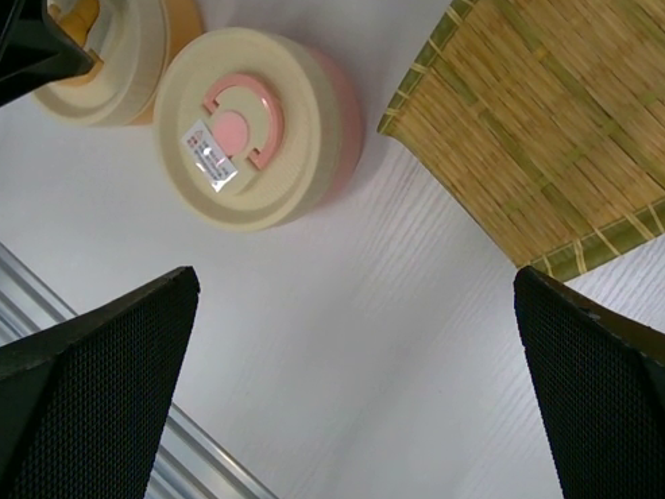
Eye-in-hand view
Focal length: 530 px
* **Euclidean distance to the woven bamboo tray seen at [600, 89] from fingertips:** 19.6 cm
